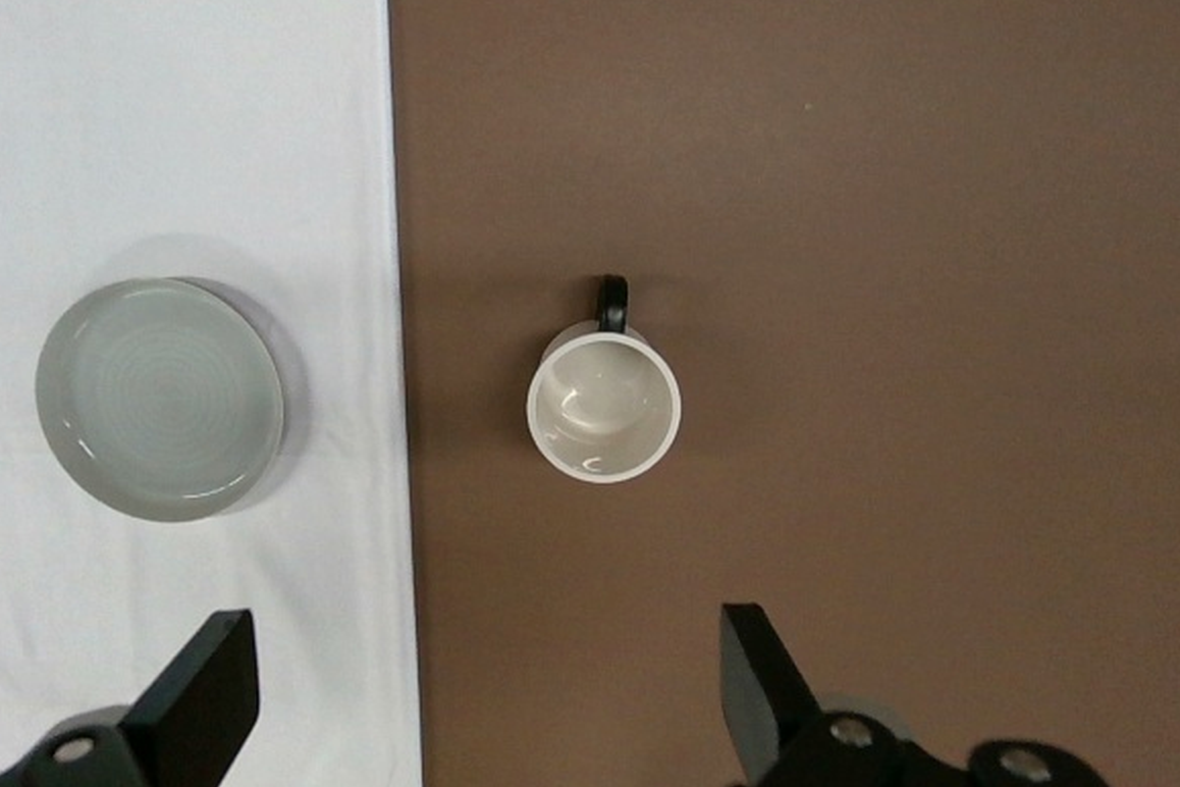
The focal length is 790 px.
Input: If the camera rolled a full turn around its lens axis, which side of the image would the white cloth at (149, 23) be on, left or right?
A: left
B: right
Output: A
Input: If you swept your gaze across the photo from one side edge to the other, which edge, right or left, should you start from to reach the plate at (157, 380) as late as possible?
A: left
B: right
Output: B
